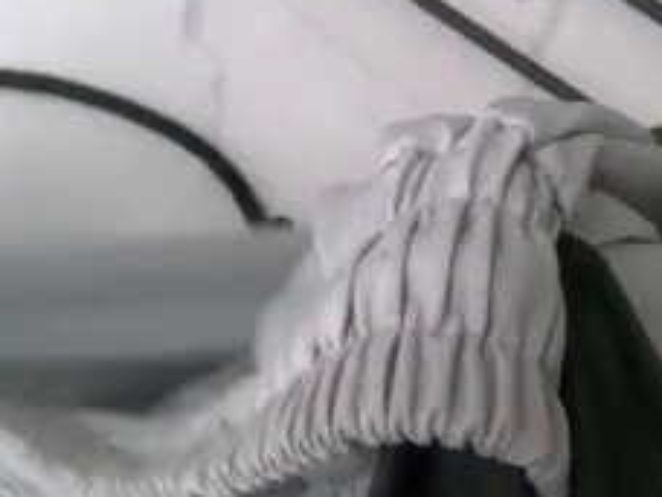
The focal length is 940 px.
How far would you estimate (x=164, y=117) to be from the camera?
1068 millimetres

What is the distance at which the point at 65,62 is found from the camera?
110.7 centimetres

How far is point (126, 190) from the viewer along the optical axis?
1.052 metres

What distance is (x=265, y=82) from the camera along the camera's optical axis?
1068 millimetres

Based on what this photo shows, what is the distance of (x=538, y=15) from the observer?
41.32 inches

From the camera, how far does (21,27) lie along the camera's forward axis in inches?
44.37

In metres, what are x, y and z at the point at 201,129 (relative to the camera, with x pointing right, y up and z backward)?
(-0.140, 0.131, -1.062)

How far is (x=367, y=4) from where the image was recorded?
108.0 cm

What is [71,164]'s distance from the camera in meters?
1.070

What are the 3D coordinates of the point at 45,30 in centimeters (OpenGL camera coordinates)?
(-32.4, 24.9, -112.2)

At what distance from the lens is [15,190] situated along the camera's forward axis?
1.070 meters

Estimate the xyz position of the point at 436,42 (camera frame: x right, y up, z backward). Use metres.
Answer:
(0.120, 0.232, -1.056)
